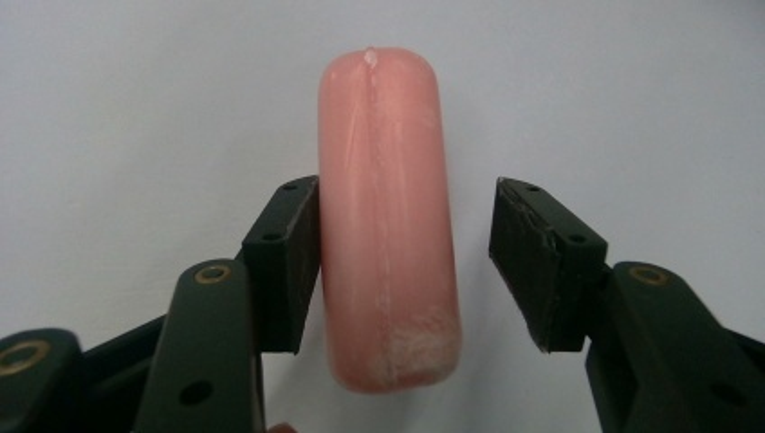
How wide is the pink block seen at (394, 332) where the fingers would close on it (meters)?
Looks like 0.026 meters.
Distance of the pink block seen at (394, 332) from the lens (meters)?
It's 0.081 meters away.
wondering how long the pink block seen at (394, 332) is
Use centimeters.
around 7.7 centimeters
